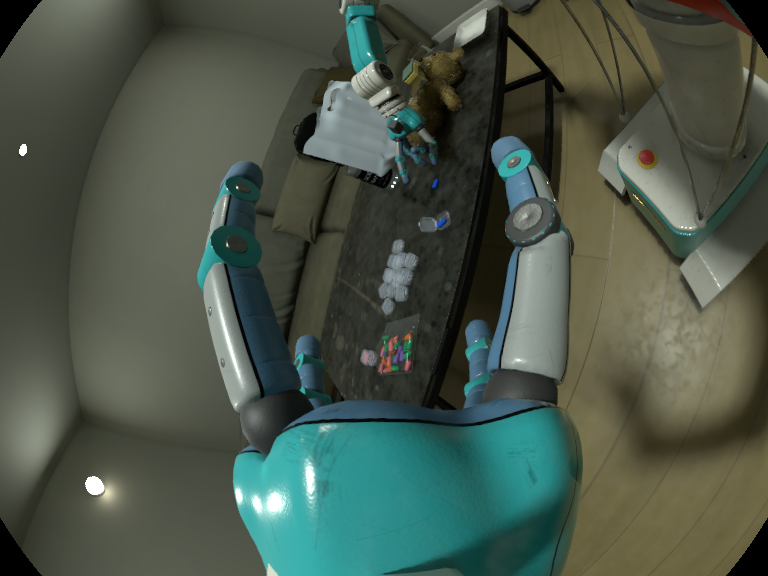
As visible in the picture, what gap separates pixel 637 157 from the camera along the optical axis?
1.021ft

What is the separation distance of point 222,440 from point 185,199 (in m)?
2.33

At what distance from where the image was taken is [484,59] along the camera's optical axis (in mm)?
480

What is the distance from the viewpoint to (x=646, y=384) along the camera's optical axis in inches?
15.42

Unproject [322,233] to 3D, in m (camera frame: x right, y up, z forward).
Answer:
(-0.390, 0.346, 1.658)

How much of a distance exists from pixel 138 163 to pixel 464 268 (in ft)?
8.48

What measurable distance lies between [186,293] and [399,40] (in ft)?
8.30

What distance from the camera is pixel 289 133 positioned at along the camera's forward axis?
5.379 ft

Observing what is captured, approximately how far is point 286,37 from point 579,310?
2967 mm

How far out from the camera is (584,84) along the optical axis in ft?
1.90

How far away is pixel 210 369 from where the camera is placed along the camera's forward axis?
6.583ft

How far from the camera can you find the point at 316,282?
1470mm

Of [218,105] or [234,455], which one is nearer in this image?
[218,105]

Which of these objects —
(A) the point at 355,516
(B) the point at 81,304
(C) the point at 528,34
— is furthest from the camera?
(B) the point at 81,304

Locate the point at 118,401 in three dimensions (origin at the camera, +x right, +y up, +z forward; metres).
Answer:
(-2.594, -1.109, 1.542)

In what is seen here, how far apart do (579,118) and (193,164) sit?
2502 millimetres

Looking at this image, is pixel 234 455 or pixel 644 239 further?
pixel 234 455

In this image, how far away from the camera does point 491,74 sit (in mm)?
457

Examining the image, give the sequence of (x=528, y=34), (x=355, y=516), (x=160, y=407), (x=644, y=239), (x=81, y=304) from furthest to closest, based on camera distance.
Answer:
(x=160, y=407) > (x=81, y=304) > (x=528, y=34) > (x=644, y=239) > (x=355, y=516)

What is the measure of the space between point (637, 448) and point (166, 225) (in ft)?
9.37

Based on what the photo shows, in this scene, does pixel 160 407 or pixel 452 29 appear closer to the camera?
pixel 452 29

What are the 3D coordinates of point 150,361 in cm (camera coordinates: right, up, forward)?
(-209.4, -65.9, 171.5)

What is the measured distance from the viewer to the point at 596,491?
39.8 cm
